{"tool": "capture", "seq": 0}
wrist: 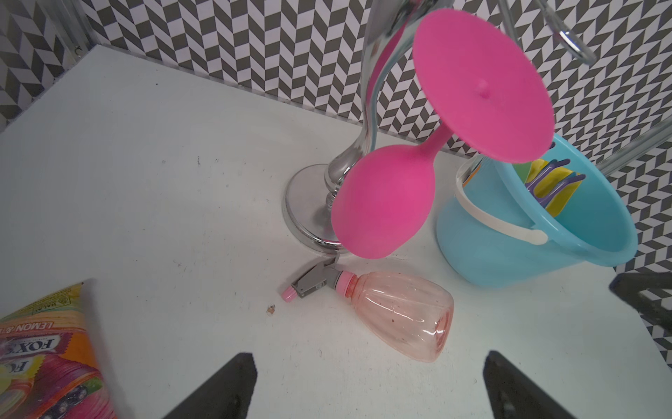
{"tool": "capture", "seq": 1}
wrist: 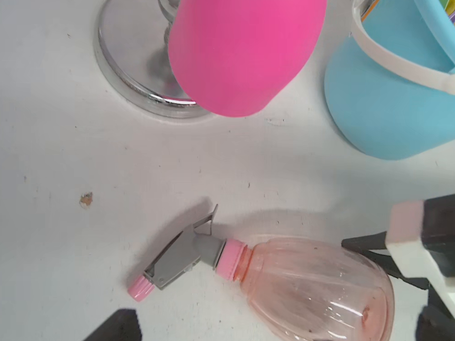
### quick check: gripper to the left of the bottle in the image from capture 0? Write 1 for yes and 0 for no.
1

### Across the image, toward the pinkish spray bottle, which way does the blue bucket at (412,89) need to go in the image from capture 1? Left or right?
Left

